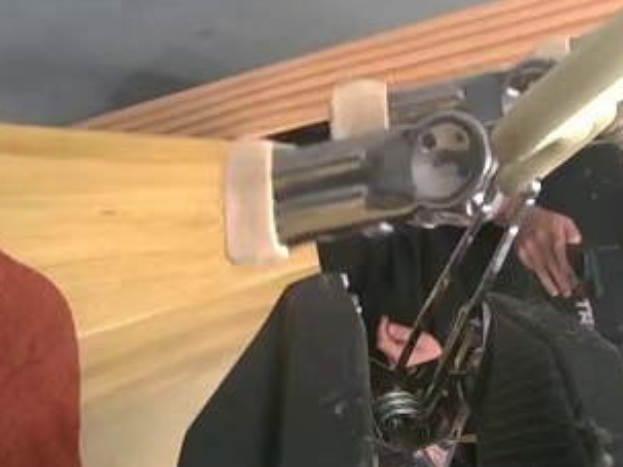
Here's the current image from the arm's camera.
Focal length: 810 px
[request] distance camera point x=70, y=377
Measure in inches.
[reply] 14.8 inches.
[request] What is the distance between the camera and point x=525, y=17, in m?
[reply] Roughly 0.492 metres.
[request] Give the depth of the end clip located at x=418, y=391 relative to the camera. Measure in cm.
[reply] The end clip located at x=418, y=391 sits about 10.5 centimetres away.
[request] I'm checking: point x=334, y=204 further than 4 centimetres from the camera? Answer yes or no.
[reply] Yes.
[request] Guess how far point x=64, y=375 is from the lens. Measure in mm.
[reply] I'd say 371 millimetres.
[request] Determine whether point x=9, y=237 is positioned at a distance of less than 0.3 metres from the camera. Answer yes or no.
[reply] No.
